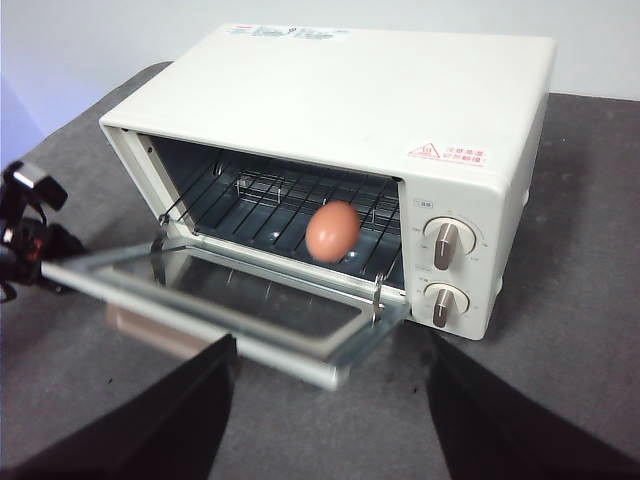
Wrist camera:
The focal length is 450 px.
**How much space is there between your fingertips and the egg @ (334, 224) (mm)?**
283

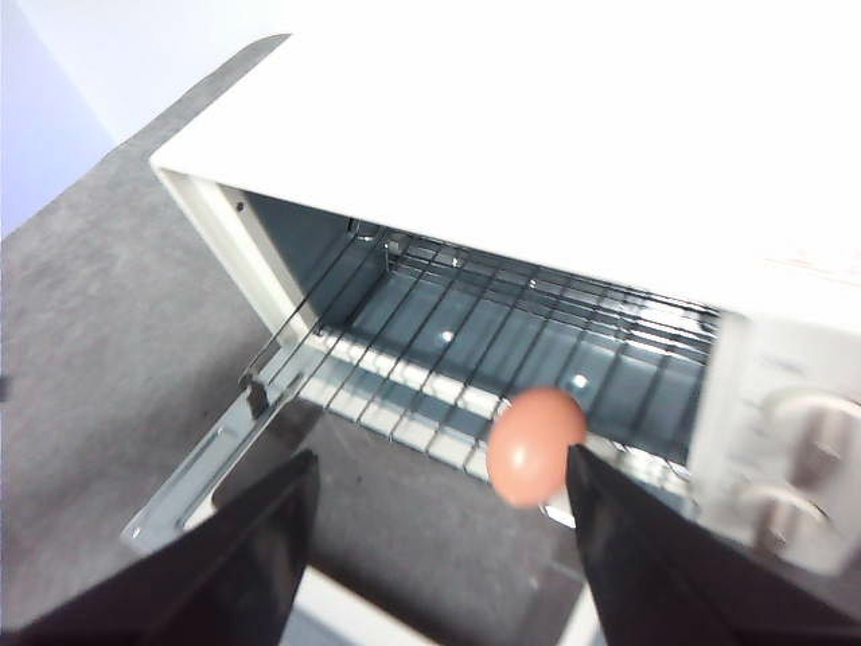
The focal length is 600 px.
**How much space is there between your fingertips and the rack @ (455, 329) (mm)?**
325

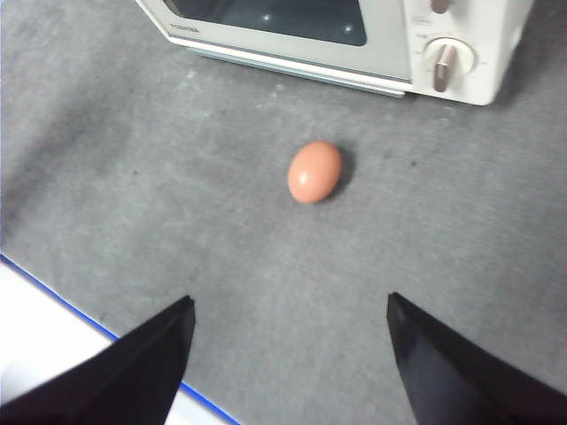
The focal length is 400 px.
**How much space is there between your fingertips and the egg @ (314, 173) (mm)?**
229

